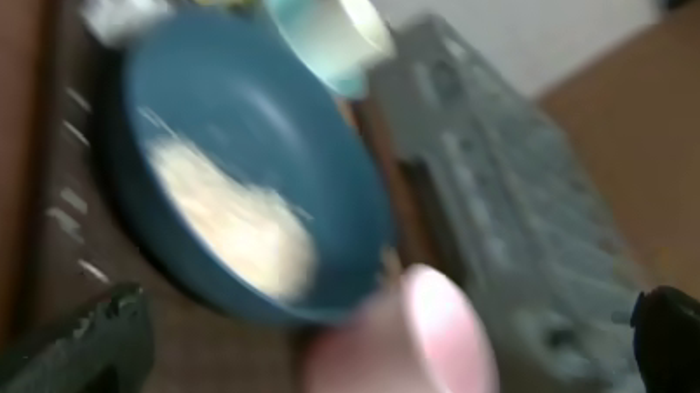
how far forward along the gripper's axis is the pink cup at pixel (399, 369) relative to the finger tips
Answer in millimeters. 121 millimeters
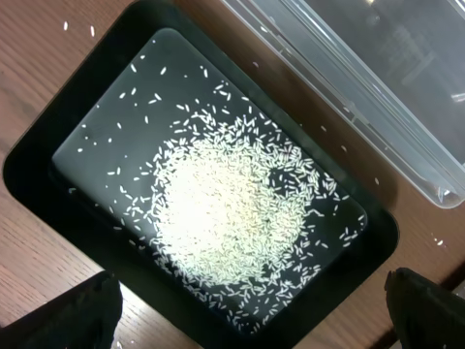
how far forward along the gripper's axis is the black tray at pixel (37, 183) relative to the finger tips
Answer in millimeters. 157 millimeters
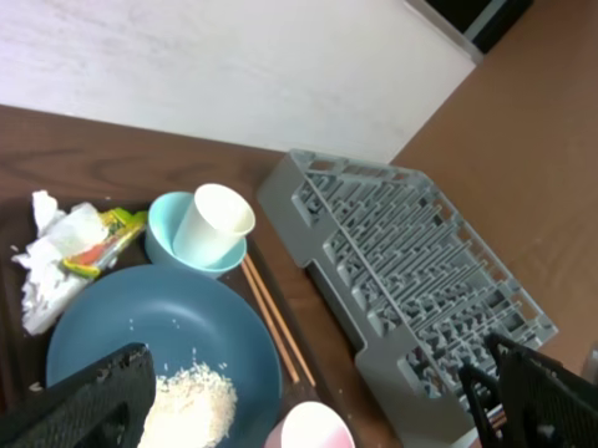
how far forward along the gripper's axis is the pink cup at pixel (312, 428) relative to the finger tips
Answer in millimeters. 171 millimeters
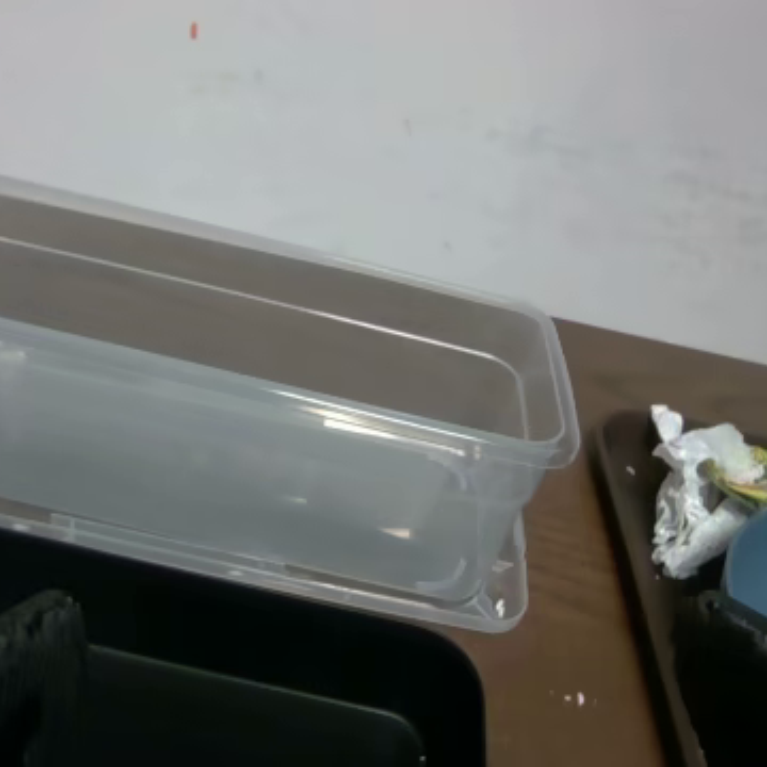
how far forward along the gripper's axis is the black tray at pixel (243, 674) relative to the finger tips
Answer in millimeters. 114 millimeters
